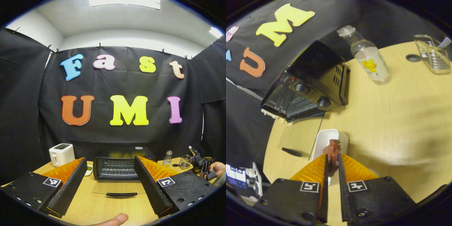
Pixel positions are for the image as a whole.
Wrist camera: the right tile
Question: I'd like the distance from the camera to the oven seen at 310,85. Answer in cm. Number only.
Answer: 20.7

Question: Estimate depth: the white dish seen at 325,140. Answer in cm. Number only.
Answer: 25.2

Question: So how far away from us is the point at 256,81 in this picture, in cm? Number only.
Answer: 58.8

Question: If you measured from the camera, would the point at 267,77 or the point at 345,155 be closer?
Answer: point at 345,155

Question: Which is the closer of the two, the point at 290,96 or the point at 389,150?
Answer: point at 389,150

